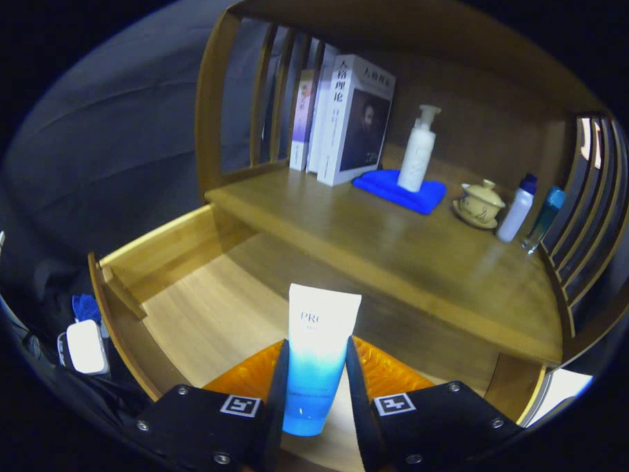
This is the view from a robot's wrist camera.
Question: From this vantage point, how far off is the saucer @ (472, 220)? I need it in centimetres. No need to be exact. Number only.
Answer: 29

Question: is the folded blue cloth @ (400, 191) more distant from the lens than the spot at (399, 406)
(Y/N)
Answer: Y

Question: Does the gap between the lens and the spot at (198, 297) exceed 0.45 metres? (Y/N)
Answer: N

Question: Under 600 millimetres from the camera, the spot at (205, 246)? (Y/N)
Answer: Y

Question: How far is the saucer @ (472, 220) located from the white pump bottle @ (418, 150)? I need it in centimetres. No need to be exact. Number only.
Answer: 16

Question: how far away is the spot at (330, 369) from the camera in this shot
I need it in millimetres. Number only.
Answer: 117

